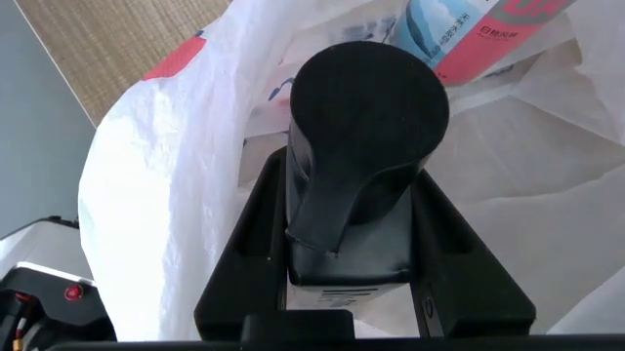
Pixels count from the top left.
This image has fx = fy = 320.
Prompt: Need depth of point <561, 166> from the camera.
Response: 22.7 cm

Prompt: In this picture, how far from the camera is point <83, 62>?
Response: 21.6 cm

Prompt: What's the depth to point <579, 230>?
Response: 21.5 cm

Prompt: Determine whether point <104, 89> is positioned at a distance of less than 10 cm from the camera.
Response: no

